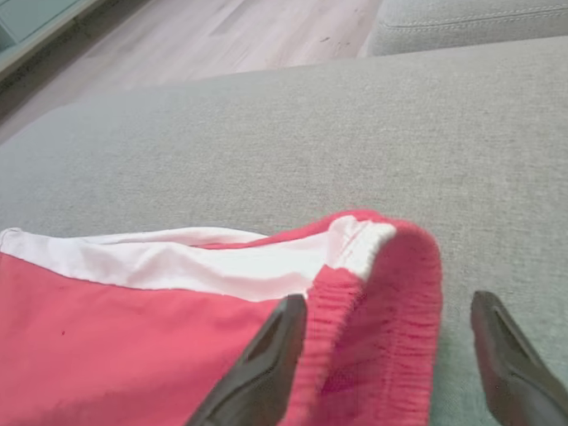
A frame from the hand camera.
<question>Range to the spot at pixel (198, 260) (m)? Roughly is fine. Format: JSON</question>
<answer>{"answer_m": 0.22}</answer>
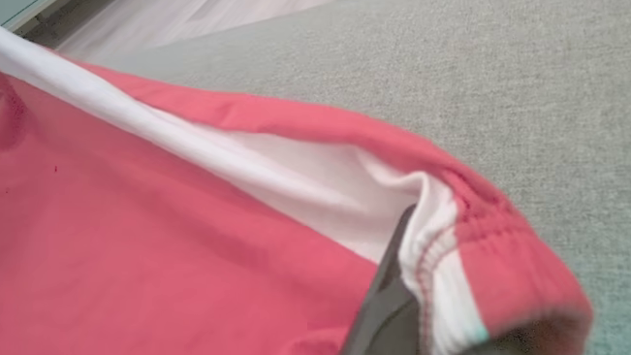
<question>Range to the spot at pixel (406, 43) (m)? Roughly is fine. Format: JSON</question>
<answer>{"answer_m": 0.23}</answer>
